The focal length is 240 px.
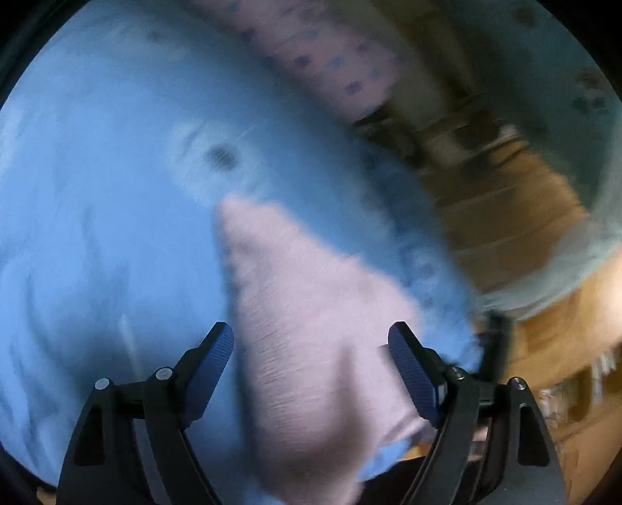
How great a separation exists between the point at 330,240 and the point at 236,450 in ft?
0.937

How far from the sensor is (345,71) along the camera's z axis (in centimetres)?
55.0

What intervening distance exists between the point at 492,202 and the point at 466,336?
23.70 inches

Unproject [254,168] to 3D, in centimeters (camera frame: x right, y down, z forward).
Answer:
(-7.1, -11.6, 27.7)

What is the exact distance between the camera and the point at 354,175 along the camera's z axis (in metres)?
0.628

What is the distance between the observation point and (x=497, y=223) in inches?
29.55

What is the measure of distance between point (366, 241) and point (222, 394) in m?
0.385

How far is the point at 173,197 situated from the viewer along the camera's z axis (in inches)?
6.65

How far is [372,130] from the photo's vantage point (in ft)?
3.377

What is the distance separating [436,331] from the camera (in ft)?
1.802

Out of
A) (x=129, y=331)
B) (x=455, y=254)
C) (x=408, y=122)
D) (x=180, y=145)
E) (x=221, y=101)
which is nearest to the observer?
(x=129, y=331)

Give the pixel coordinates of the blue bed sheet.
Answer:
(97,233)

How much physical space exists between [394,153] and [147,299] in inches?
48.44

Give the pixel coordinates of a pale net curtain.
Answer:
(575, 256)

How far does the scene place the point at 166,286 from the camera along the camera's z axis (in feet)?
0.455

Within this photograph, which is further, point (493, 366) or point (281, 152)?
point (281, 152)

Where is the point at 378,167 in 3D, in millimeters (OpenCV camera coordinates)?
(232, -319, 755)

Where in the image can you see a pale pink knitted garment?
(307,330)

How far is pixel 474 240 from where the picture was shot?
31.54 inches

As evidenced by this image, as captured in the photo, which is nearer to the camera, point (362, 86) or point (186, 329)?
point (186, 329)
